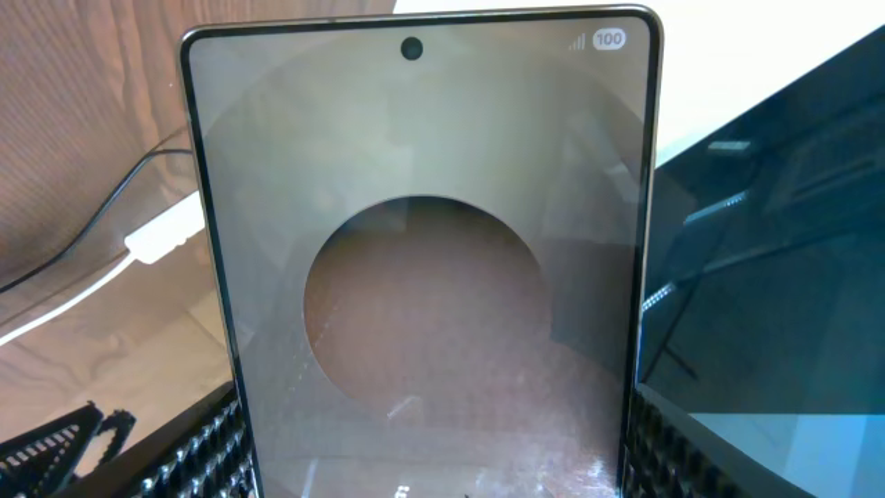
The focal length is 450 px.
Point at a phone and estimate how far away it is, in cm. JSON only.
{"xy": [422, 145], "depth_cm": 7.8}
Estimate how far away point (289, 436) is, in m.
0.095
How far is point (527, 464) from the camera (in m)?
0.094
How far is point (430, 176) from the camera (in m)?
0.080
